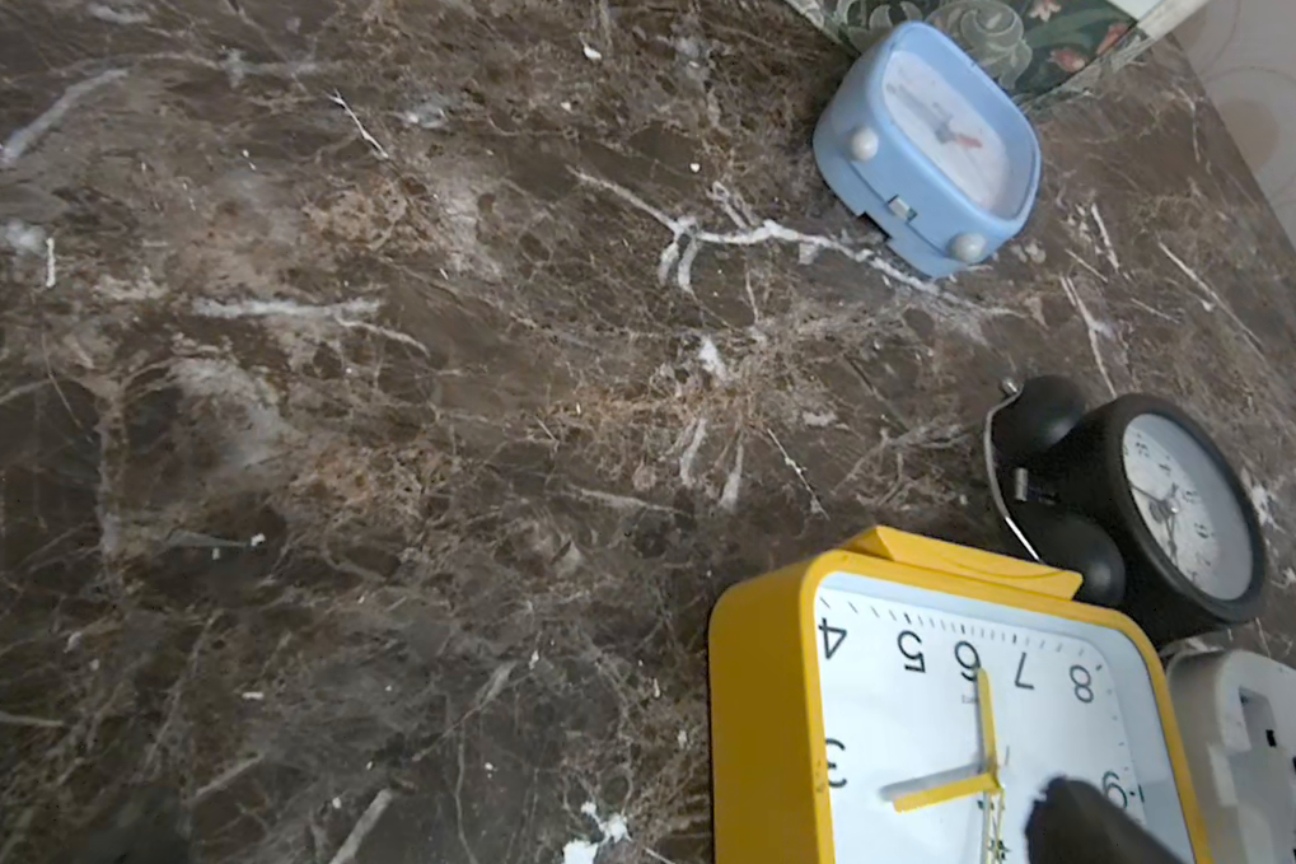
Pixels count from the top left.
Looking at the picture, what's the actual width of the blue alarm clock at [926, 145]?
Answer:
9.0 cm.
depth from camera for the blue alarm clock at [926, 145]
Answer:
34.2 cm.
